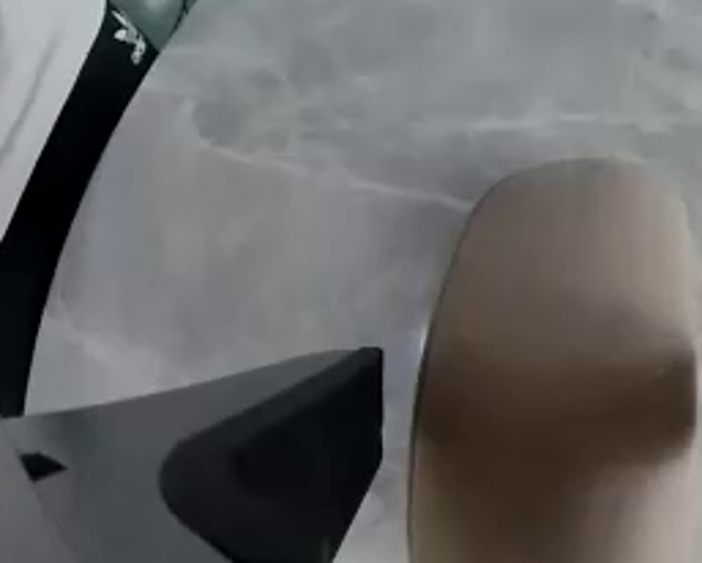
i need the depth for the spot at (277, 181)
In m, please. 0.211 meters
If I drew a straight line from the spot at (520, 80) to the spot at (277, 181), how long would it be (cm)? 12.8 centimeters
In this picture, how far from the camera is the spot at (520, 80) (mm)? 166 millimeters
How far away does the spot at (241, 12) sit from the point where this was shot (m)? 0.258 meters
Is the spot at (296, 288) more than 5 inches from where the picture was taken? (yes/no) yes
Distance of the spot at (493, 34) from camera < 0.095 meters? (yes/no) no
